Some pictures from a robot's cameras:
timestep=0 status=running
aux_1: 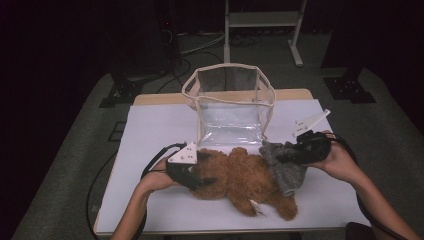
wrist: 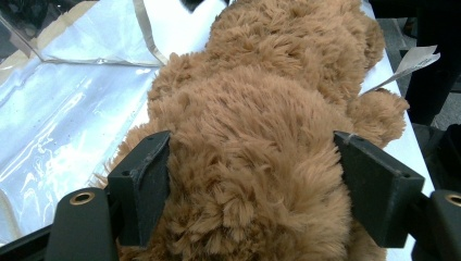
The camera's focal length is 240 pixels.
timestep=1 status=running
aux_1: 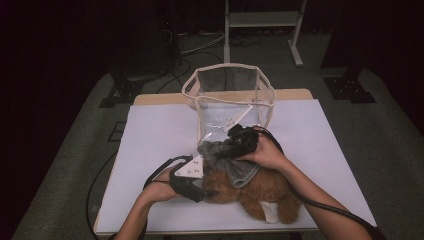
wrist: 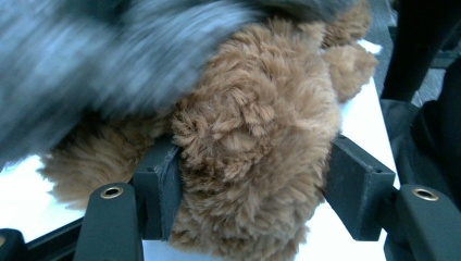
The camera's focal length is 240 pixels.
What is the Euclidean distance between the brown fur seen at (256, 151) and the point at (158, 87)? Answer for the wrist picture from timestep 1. About 4.7 cm.
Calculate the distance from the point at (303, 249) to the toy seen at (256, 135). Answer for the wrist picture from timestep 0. Best guess: 4.1 cm.
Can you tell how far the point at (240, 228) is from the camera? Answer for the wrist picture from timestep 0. Somewhere near 7.7 cm.
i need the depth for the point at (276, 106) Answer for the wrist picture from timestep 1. Close to 7.8 cm.
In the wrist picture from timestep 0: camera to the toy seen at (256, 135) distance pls Its depth is about 8.5 cm.
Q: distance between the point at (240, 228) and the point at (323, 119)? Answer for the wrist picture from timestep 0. Close to 5.0 cm.
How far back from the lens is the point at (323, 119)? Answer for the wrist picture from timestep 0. Roughly 9.0 cm.
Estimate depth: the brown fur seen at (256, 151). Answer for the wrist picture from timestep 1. I'd estimate 7.9 cm.
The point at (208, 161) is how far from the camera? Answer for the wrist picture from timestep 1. Estimated at 8.0 cm.
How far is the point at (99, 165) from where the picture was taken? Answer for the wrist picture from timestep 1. 9.4 cm or so.
